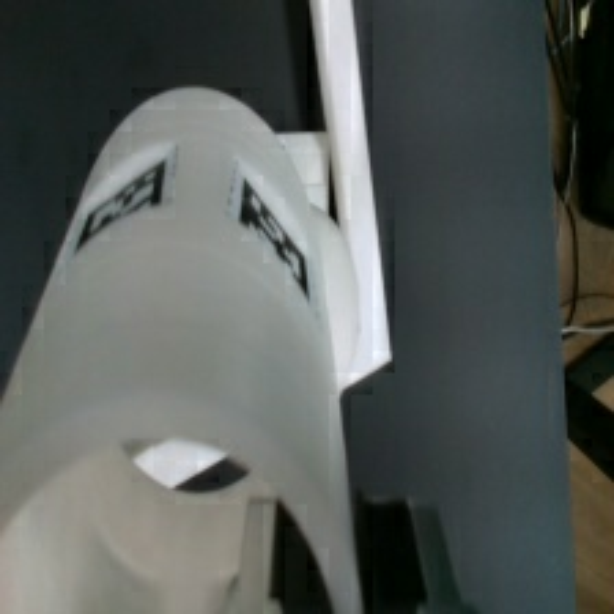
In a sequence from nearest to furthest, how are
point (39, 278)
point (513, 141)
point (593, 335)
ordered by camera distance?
point (39, 278) < point (513, 141) < point (593, 335)

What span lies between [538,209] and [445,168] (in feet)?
0.288

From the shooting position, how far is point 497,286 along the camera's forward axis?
364mm

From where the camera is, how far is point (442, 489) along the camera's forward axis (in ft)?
1.246

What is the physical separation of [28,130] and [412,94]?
0.265 metres

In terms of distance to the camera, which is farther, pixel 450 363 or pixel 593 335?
pixel 593 335

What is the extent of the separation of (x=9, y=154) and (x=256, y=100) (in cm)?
16.1

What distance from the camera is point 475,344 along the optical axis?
36.7cm

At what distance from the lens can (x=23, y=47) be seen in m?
0.275

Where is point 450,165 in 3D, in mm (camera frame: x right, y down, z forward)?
(110, -60, 341)

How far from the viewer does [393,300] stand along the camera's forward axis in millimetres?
347

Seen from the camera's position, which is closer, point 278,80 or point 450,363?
point 278,80

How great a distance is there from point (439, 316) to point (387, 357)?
61 mm

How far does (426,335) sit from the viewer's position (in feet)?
1.171

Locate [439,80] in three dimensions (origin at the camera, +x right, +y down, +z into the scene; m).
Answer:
(0.098, -0.095, 0.331)

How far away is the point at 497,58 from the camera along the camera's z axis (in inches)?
13.27

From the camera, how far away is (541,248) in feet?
1.204

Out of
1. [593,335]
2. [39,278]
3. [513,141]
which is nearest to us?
[39,278]

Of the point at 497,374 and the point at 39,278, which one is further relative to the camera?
the point at 497,374

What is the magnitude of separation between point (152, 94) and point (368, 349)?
0.181 metres

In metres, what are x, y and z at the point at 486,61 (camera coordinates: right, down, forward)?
(0.135, -0.104, 0.336)

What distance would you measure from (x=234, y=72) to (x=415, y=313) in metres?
0.175

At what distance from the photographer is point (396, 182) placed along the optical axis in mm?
335
